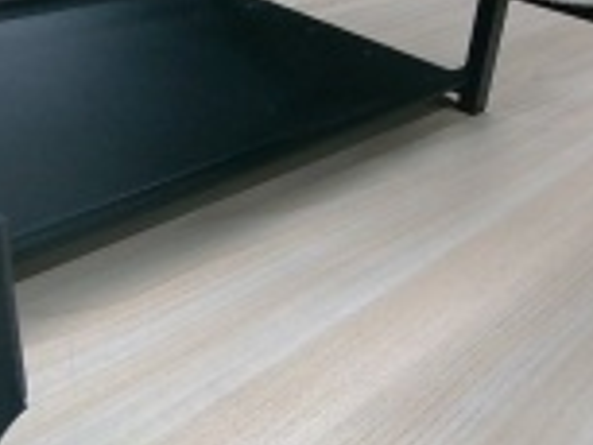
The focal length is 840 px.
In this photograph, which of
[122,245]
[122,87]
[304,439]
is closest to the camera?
[304,439]

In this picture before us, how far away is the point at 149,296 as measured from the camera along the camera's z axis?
9.89 inches

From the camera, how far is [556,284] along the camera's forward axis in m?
0.27

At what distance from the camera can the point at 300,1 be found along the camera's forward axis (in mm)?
524

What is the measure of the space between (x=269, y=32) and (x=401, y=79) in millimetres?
82

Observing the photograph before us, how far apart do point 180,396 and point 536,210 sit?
0.16 metres

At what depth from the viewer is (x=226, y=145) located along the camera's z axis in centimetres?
32.2

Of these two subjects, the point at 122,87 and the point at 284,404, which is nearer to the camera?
the point at 284,404

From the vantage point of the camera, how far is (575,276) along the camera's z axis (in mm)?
276

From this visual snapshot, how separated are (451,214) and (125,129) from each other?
0.13 meters

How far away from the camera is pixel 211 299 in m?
0.25

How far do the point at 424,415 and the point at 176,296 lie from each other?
0.08 m

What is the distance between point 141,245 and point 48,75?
0.434 ft

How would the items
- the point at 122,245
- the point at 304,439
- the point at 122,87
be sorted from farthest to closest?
the point at 122,87 → the point at 122,245 → the point at 304,439

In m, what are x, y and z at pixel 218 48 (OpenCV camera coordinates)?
(-0.037, -0.085, 0.408)

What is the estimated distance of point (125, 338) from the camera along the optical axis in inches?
9.28

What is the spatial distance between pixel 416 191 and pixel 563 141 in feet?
0.31

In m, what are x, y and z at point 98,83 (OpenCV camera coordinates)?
(-0.085, -0.061, 0.366)

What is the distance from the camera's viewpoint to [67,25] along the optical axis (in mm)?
422

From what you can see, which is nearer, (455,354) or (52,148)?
(455,354)

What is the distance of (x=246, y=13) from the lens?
456 millimetres

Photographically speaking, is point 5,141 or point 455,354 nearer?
point 455,354

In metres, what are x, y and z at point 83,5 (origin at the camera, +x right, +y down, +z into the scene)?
(-0.113, -0.116, 0.449)
